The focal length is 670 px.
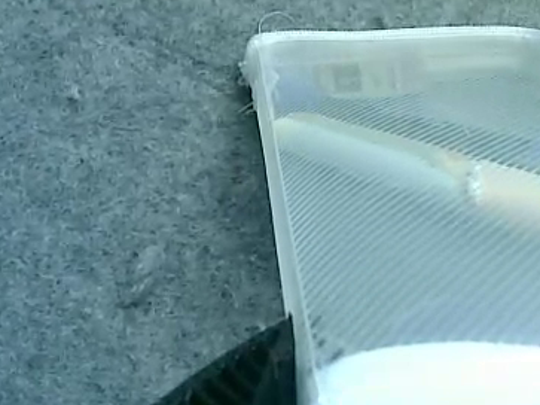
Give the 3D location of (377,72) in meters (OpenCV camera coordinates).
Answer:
(0.042, -0.051, 0.266)

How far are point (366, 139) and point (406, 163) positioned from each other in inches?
0.79

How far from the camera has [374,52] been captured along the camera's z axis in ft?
0.88

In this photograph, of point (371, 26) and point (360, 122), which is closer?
point (360, 122)

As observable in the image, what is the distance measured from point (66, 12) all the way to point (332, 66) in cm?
11.2

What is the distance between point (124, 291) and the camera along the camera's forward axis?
0.885 ft

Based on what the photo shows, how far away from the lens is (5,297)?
0.27 meters

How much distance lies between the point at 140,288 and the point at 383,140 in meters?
0.11

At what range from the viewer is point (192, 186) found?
27.4cm

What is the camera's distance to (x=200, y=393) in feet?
0.37

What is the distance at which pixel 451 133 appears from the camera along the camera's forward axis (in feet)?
0.83

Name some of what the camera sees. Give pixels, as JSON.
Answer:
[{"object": "translucent mesh pouch", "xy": [497, 244]}]

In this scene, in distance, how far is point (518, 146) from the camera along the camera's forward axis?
24.4 centimetres

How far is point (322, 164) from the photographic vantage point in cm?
24.7

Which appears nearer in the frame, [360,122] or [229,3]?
[360,122]

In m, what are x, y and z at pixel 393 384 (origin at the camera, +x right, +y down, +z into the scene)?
(0.019, 0.029, 0.103)

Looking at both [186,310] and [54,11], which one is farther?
[54,11]

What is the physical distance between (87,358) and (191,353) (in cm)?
4.1
